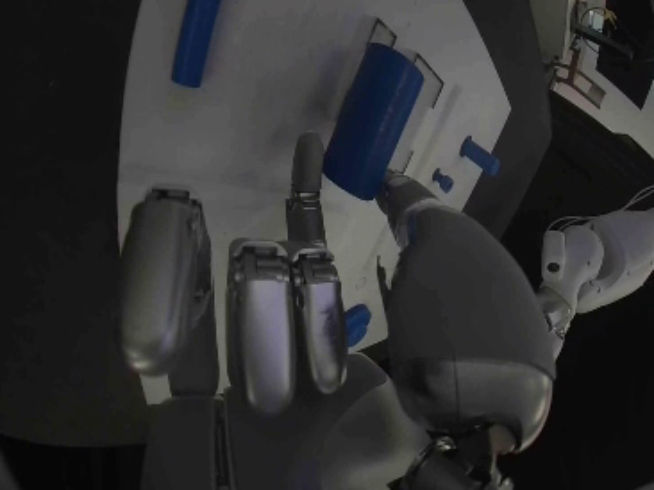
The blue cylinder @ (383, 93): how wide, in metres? Best guess: 0.031 metres.
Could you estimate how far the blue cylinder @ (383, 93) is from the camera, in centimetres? I'd estimate 10.6 centimetres.
